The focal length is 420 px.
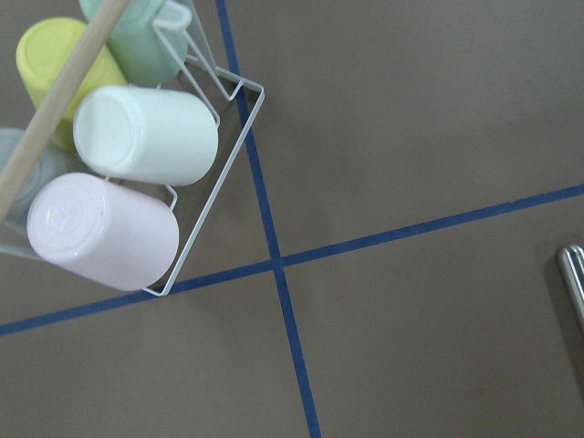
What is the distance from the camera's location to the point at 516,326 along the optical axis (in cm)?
39.0

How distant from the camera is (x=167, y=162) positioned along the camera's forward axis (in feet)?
0.983

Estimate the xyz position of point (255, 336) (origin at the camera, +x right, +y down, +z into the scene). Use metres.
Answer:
(-0.034, 0.108, 0.399)

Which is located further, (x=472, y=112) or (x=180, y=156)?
(x=472, y=112)

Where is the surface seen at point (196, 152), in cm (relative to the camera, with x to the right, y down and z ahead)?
(-7.2, -5.2, 32.0)

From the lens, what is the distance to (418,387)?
1.261 ft

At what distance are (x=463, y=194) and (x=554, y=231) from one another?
0.091 m

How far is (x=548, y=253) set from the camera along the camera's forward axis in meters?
0.401

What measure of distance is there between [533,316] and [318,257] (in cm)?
20.5

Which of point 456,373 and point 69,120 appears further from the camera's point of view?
point 456,373

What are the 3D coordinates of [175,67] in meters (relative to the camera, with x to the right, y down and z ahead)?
(-0.095, -0.125, 0.346)

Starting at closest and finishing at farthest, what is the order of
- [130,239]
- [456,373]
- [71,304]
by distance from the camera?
[130,239] → [456,373] → [71,304]

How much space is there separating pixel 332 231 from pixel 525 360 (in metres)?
0.210

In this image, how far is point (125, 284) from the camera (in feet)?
0.998

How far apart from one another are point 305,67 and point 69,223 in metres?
0.291

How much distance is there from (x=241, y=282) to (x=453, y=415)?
226 mm

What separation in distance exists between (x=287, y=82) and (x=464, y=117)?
18.4 centimetres

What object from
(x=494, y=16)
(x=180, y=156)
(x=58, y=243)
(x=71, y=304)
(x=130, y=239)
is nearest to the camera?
(x=58, y=243)

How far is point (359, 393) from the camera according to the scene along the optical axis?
38.6 centimetres

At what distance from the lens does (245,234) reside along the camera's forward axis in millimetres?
417

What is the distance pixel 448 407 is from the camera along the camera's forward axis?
38.0cm

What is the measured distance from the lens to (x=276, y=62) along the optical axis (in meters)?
0.450

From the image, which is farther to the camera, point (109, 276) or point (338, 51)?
point (338, 51)
